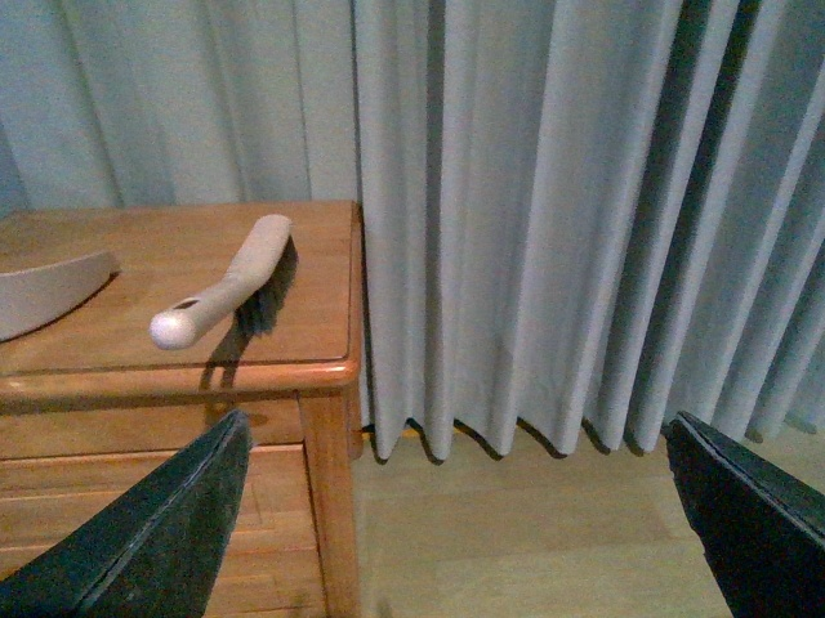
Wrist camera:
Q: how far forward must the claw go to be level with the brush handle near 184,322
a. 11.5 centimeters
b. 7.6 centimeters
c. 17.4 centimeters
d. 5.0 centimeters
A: c.
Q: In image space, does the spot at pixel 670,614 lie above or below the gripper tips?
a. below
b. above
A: a.
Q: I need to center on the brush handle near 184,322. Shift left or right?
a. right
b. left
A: b.
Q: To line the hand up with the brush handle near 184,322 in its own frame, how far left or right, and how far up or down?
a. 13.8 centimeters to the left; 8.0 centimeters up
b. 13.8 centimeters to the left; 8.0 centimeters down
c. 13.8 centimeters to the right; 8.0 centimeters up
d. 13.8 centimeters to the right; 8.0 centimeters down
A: b.
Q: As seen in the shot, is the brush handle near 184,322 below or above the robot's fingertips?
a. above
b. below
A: a.
